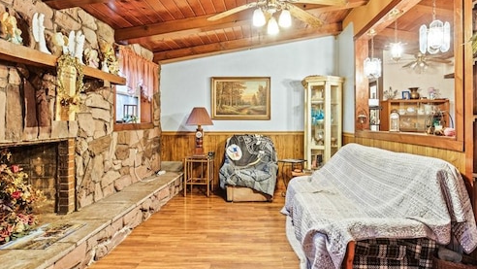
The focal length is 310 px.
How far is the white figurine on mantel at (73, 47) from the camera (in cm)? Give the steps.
Endpoints: (79, 30), (79, 63)
Actual span ≈ 31.3 cm
Span in pixels = 63 - 30 = 33 px
Depth = focal length × actual span / span in pixels = 310 × 31.3 / 33 = 294.0 cm
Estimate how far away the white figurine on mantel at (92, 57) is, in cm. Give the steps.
Endpoints: (91, 48), (91, 67)
Actual span ≈ 19.9 cm
Span in pixels = 67 - 48 = 19 px
Depth = focal length × actual span / span in pixels = 310 × 19.9 / 19 = 324.7 cm
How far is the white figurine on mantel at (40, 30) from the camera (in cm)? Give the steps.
Endpoints: (36, 12), (42, 52)
Actual span ≈ 33.1 cm
Span in pixels = √((42 - 36)² + (52 - 12)²) = 40 px
Depth = focal length × actual span / span in pixels = 310 × 33.1 / 40 = 256.5 cm
